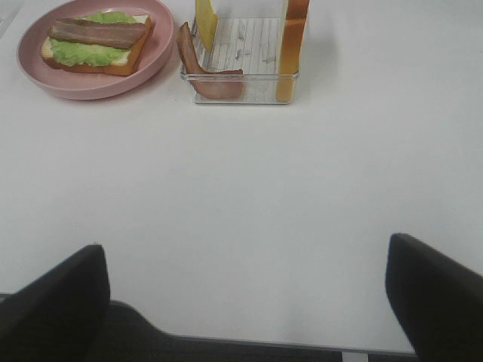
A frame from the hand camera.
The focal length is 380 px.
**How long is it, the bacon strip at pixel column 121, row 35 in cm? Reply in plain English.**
I'd put the bacon strip at pixel column 121, row 35 at 12.7 cm.

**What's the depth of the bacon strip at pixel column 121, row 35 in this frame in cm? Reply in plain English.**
Its depth is about 49.4 cm.

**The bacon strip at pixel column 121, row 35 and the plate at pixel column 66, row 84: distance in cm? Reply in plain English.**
Best guess: 9.5 cm.

